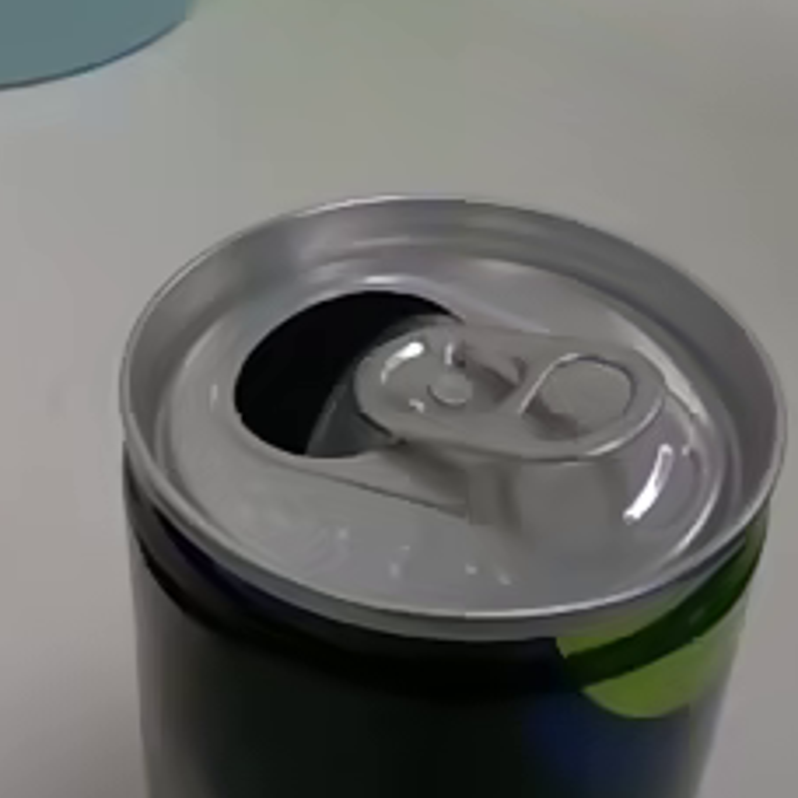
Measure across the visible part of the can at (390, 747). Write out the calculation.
True size ≈ 4.6 cm
Opposite edges: (145, 747), (708, 747)
Size in pixels = 708 - 145 = 563 px
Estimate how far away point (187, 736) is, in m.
0.106
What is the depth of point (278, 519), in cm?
9.9
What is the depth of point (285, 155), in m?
0.345
